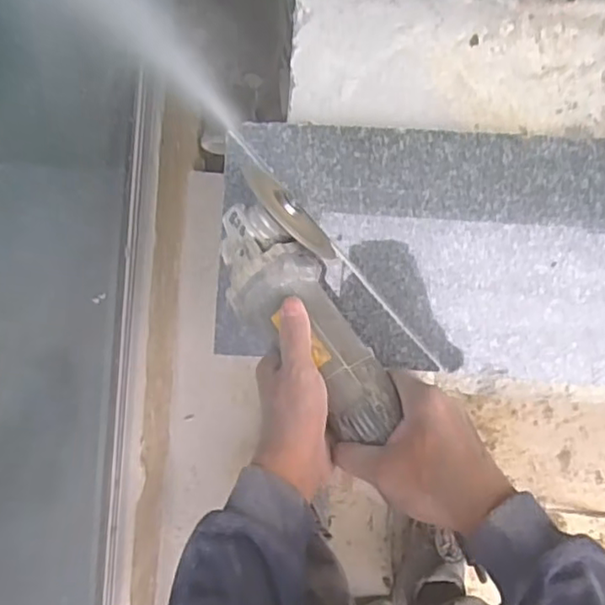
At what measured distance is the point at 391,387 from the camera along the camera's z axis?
462mm

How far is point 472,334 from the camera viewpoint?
0.546 m

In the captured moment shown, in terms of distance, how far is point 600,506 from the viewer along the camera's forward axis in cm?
108.8

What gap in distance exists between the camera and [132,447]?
948mm

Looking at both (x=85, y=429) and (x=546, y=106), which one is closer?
(x=546, y=106)

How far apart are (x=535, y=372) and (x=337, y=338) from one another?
0.635ft

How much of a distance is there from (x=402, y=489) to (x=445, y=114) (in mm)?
347

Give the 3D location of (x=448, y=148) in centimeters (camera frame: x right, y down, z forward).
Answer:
(12.7, -13.3, 53.8)

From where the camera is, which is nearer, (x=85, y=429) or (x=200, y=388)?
(x=85, y=429)

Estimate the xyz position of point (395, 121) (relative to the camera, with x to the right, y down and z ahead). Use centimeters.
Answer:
(8.7, -16.8, 57.8)

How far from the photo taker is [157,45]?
0.567 metres

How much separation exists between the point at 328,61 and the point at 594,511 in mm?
918

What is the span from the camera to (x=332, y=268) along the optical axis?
1.805 ft

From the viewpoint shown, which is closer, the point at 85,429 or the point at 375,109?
the point at 375,109

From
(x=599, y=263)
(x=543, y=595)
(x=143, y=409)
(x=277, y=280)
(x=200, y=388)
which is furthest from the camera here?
(x=200, y=388)

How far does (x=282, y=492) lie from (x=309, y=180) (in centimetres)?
27.2

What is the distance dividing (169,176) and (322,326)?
66.2 centimetres

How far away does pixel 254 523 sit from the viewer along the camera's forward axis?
39.5 centimetres

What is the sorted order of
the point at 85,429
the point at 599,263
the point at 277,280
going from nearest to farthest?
1. the point at 277,280
2. the point at 599,263
3. the point at 85,429

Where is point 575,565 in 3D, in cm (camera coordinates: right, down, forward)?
(15.8, 15.2, 35.9)

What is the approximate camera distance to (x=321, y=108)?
0.583 m

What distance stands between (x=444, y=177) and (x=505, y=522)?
294mm

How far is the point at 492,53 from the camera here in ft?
1.852
